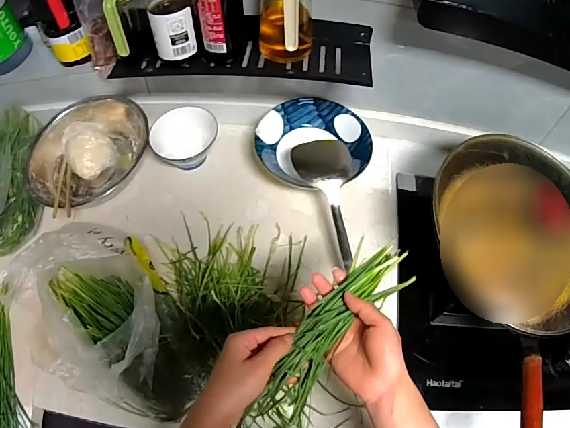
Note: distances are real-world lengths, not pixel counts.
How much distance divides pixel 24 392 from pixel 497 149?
895mm

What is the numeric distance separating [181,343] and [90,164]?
40.7 cm

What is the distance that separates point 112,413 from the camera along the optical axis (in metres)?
0.570

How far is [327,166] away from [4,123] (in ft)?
2.247

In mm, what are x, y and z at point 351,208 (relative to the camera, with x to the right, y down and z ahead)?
(124, -11, 772)

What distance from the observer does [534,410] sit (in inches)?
15.85

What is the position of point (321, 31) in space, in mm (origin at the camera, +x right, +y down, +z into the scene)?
(59, -293, 613)

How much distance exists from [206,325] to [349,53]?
483 mm

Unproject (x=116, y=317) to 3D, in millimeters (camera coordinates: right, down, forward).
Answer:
(-269, 158, 603)

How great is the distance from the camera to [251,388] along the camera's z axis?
0.364m

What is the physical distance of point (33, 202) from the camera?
68.7 centimetres

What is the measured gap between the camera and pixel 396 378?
36.5 centimetres

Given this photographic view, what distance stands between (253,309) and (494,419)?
44.5 centimetres

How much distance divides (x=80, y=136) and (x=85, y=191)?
11.4 centimetres

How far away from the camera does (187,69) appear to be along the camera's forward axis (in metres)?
0.604

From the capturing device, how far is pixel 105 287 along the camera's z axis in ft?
2.120

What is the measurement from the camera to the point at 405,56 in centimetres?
65.3

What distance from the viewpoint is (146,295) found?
0.537 metres

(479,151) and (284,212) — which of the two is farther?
(284,212)
